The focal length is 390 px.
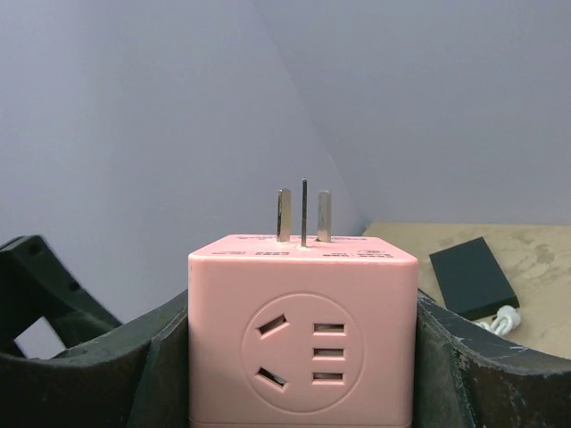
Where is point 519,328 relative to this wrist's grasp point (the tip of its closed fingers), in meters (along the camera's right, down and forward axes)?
(0.321, 0.133, 0.371)

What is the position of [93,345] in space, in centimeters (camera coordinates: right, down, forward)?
(-4.0, 2.7, 8.2)

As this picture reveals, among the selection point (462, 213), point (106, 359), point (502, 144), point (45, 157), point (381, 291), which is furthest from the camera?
point (462, 213)

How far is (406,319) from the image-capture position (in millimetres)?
95

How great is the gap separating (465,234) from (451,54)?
1.109 feet

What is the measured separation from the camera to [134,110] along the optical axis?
620 millimetres

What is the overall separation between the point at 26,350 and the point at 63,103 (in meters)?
0.336

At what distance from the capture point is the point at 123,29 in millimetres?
608

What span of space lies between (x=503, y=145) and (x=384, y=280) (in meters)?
0.626

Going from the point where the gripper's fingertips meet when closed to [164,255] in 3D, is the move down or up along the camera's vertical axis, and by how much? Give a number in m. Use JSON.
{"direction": "down", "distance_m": 0.041}

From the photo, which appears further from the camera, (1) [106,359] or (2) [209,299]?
(2) [209,299]

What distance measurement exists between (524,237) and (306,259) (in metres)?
0.692

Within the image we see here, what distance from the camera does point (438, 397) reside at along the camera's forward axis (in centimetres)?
8.5

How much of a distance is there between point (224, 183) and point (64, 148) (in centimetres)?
25.7

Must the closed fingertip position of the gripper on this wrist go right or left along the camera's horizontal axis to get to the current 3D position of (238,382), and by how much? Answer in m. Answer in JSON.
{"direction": "left", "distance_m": 0.019}

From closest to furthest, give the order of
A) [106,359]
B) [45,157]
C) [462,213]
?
1. [106,359]
2. [45,157]
3. [462,213]

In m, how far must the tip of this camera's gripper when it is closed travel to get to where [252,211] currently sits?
0.619

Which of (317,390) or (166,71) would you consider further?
(166,71)

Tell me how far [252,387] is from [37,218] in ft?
1.818

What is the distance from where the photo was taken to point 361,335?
0.095 metres

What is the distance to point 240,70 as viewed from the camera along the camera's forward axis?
739mm

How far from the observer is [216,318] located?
0.097 meters

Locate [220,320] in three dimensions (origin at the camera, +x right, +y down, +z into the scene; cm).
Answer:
(-1.6, 2.7, 9.7)

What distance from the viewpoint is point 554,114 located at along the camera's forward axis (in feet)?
1.742

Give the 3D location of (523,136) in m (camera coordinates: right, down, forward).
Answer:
(0.371, -0.120, 0.580)

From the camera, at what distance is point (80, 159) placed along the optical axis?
57.4 cm

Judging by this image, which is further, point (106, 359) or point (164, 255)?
point (164, 255)
